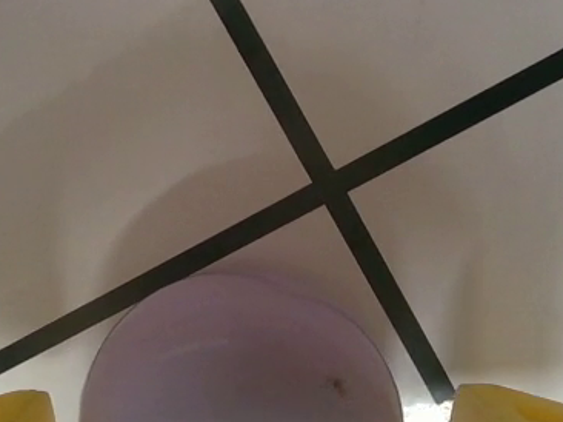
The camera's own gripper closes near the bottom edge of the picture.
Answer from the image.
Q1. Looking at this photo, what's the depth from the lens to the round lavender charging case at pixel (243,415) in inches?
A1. ~3.2 inches

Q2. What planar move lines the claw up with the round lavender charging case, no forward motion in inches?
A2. left by 0.0 inches, then up by 0.4 inches

